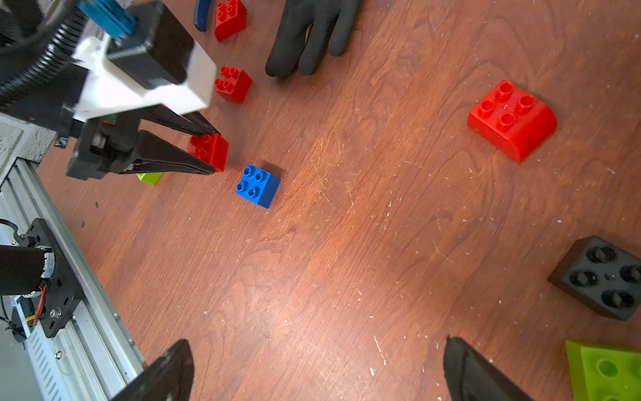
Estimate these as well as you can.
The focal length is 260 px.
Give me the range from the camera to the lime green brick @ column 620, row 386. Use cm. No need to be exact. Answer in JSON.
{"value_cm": 13}
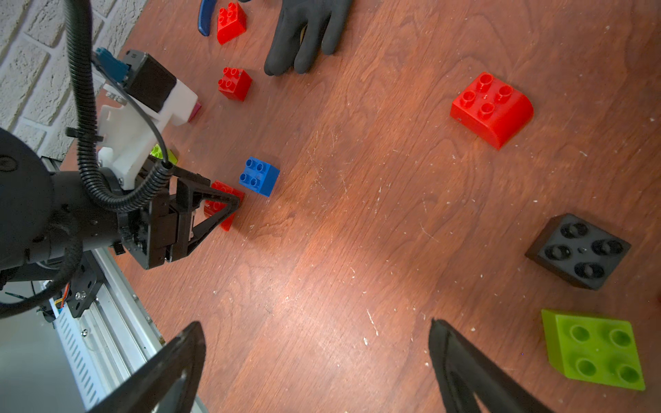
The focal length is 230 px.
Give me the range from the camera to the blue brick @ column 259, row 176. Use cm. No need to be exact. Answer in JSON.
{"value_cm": 25}
